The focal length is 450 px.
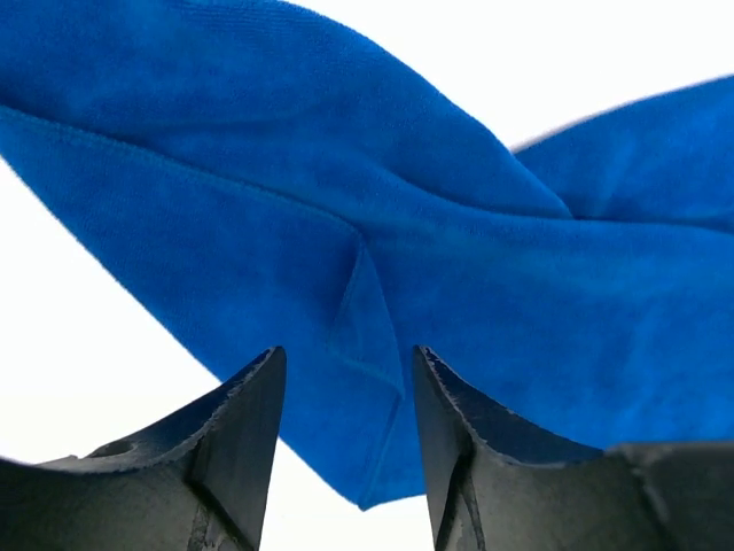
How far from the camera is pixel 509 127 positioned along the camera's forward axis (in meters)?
0.191

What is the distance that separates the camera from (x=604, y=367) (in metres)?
0.240

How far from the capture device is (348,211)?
7.28 inches

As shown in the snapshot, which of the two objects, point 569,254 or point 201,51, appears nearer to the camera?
point 201,51

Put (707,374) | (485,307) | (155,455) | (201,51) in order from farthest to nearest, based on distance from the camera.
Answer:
(707,374), (485,307), (201,51), (155,455)

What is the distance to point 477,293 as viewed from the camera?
211 mm

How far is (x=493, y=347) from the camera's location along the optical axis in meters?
0.224

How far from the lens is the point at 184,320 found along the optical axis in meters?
0.198

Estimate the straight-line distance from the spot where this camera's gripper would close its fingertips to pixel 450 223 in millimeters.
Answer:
70

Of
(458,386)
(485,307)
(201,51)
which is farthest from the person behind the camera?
(485,307)

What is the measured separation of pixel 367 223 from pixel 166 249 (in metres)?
0.084

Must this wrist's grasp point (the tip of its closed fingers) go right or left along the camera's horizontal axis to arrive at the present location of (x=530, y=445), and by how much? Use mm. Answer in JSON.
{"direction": "right", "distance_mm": 33}

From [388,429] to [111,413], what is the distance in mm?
138

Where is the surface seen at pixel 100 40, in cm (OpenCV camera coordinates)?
(-9.4, -8.2, 15.2)

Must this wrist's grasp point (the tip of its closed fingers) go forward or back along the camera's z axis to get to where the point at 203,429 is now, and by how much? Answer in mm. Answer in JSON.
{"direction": "back", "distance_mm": 67}

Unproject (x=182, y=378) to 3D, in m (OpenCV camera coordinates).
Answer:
(-0.092, 0.048, 0.214)

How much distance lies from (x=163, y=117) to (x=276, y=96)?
0.140ft

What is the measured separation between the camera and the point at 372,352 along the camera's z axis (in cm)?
21.4

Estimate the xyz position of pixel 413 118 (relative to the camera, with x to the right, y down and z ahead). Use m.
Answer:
(0.015, -0.062, 0.172)

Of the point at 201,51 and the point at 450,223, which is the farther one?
the point at 450,223

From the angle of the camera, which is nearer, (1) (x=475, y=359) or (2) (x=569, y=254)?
(2) (x=569, y=254)

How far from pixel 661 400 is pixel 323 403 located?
0.196 meters

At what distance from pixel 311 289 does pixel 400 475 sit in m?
0.126

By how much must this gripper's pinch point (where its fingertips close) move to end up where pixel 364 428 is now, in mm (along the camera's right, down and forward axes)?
(3, 54, 86)

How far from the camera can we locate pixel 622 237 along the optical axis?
0.650 ft

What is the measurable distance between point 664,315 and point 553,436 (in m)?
0.197

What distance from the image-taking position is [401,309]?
0.212m
